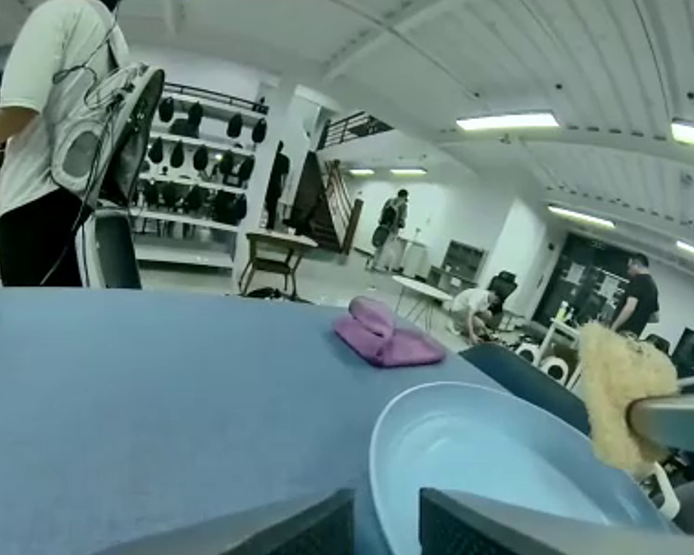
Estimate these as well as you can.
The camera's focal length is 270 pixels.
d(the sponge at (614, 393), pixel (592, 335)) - 4 cm
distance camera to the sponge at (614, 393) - 12 cm
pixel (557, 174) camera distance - 332 cm
